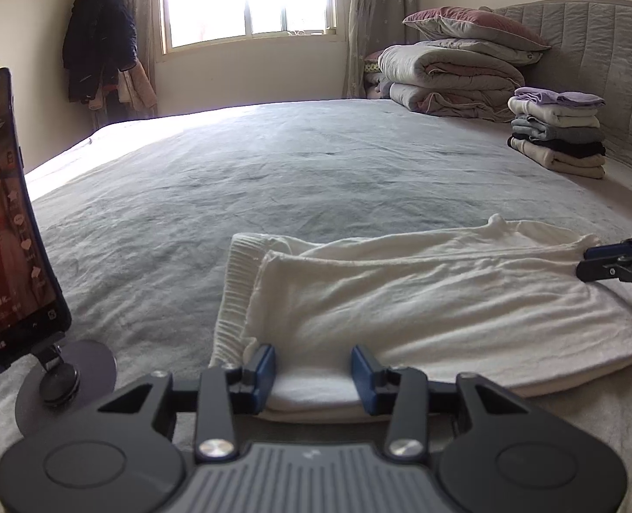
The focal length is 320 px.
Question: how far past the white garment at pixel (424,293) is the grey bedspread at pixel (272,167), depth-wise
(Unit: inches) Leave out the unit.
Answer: 11.2

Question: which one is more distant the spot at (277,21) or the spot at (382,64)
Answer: spot at (277,21)

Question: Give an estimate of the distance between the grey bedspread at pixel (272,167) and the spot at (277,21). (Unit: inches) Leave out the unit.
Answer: 99.6

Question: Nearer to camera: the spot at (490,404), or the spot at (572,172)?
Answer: spot at (490,404)

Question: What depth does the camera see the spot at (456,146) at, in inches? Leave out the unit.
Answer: 24.3

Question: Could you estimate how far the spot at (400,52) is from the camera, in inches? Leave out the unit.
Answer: 46.4

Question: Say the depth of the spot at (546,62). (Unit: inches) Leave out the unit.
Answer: 36.3

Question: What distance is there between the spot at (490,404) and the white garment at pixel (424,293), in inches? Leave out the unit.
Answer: 4.4

